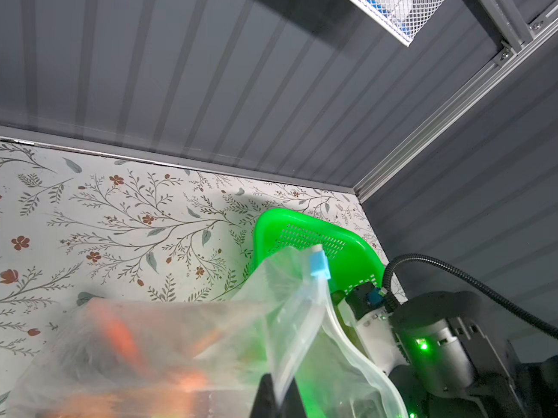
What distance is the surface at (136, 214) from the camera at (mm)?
Estimated at 427 mm.
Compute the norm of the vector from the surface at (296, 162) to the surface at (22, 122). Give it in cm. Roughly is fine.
About 50 cm apart.
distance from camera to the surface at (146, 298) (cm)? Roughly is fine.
I'd estimate 37 cm.
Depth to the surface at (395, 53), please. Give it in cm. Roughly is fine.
Around 53 cm.
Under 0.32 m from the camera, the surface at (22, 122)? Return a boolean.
False
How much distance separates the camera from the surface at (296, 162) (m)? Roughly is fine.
It's roughly 0.70 m from the lens.
